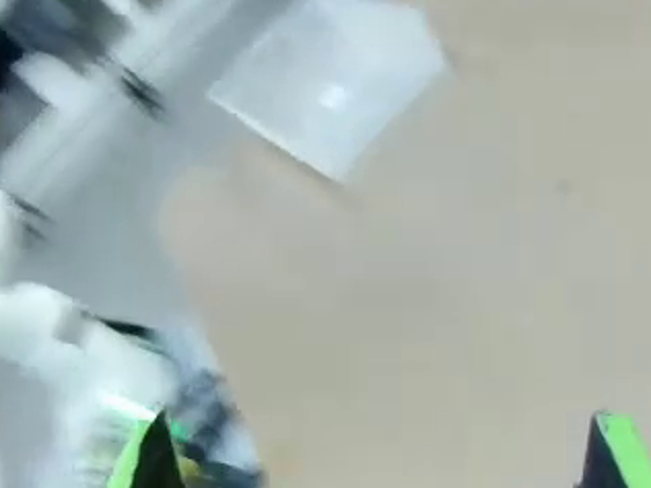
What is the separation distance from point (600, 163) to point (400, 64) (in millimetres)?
347

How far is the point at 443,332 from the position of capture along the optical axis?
59.6 cm

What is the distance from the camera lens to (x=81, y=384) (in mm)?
943

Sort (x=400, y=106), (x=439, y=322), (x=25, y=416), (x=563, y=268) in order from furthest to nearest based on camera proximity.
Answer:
(x=25, y=416), (x=400, y=106), (x=439, y=322), (x=563, y=268)

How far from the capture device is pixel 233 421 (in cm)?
91.9

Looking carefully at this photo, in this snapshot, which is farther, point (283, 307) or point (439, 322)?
point (283, 307)

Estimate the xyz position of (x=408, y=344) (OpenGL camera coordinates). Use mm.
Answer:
(68, -84, -614)

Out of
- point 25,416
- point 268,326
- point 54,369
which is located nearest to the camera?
point 268,326

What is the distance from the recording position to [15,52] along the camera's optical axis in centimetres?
350.2

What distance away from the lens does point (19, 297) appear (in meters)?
0.87

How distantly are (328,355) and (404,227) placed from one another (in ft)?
0.46

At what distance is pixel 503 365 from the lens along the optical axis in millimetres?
540

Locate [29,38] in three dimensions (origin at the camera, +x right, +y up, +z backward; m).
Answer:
(-1.482, 1.005, -3.444)

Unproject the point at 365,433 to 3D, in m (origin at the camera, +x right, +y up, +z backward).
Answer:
(0.031, -0.151, -0.585)

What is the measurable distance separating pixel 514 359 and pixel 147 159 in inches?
121.78

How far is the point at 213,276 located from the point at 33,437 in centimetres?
220.3

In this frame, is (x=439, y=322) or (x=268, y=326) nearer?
(x=439, y=322)

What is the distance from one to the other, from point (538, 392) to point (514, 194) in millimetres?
198

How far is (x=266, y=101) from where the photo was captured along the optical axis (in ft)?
3.38

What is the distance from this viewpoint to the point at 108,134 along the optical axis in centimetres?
395.2

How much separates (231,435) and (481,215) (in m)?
0.44

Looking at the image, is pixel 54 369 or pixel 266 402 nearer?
pixel 266 402

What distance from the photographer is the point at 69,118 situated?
12.600ft
